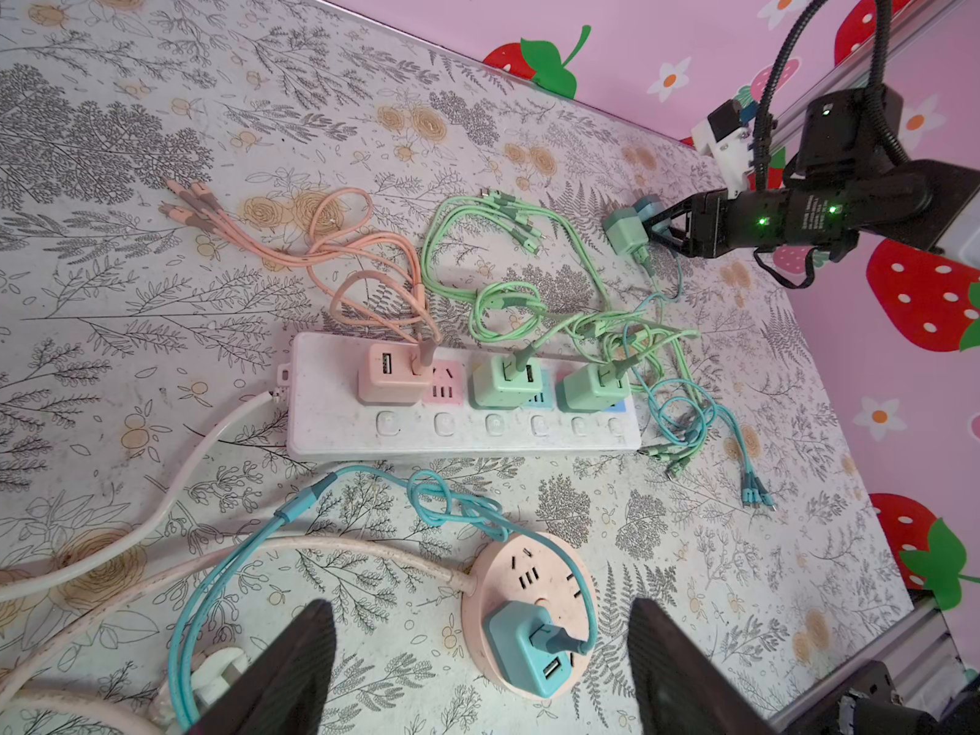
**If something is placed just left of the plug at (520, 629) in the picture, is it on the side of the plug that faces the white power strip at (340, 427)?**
yes

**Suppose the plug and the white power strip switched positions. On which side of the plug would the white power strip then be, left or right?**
right

